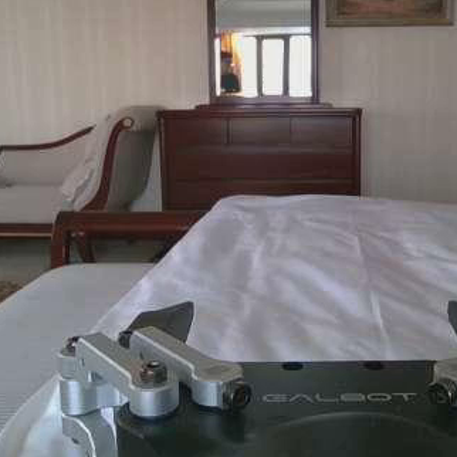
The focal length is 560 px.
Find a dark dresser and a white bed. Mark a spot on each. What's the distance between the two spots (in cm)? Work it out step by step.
Dark dresser: pixel (259, 155), depth ≈ 315.0 cm
White bed: pixel (430, 263), depth ≈ 104.7 cm
Offset across the image ≈ 53.8 cm
Depth offset = 315.0 - 104.7 = 210.3 cm
Distance = √(offset across the image² + depth offset²) = √(53.8² + 210.3²) = 217.1 cm
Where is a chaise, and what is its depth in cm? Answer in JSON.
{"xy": [6, 199], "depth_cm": 307.0}
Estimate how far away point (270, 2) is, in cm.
344.2
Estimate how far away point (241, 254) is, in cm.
114.1
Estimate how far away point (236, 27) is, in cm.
347.2
